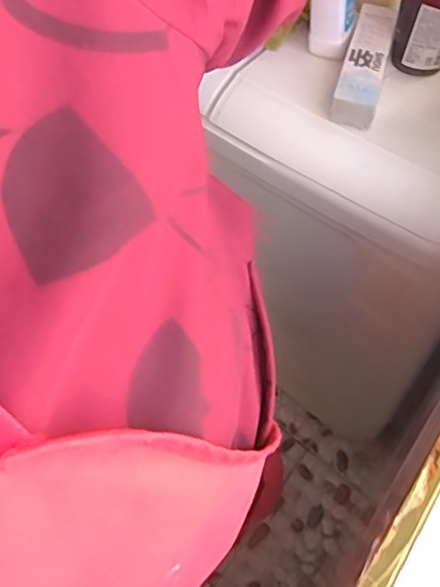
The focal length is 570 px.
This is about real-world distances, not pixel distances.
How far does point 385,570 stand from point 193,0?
9.77 inches

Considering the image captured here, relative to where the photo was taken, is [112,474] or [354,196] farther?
[354,196]

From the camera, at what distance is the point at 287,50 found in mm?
637

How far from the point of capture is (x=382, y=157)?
0.558m

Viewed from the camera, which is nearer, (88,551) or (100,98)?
(100,98)

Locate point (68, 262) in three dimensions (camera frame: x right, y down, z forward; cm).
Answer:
(-4.1, -1.1, 17.2)

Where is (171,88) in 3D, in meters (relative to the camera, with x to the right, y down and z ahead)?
(-0.015, -0.063, 0.168)

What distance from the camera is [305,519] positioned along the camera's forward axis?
127.9 cm

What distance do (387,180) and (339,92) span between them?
104mm

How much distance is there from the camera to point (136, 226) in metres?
0.172

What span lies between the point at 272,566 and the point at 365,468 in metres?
0.259

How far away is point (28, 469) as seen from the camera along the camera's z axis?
0.193 meters

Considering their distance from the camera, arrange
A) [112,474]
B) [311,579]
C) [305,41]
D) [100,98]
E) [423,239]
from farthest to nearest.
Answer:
[311,579] → [305,41] → [423,239] → [112,474] → [100,98]

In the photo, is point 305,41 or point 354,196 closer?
point 354,196

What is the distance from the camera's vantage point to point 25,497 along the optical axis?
0.195 m

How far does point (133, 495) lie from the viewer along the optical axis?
224mm

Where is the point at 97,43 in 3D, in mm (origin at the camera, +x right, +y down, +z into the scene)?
(-32, -67, 148)

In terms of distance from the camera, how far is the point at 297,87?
0.613 metres

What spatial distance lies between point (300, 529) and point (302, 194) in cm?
87.3

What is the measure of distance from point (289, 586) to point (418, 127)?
971mm

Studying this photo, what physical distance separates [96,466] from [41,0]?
0.474ft

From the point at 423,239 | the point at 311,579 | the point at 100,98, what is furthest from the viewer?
the point at 311,579

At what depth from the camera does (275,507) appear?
4.243 ft
